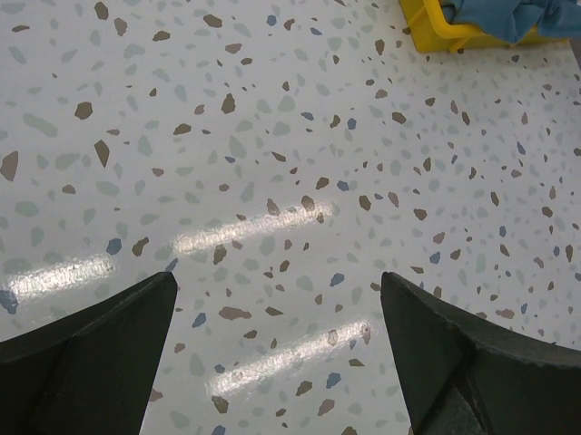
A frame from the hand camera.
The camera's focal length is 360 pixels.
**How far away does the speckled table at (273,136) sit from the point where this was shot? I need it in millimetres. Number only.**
393

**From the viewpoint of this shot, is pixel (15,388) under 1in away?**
No

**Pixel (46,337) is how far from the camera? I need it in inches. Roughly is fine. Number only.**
3

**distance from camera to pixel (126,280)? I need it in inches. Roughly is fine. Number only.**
13

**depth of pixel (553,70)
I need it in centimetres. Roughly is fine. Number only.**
58

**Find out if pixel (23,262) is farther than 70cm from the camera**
No

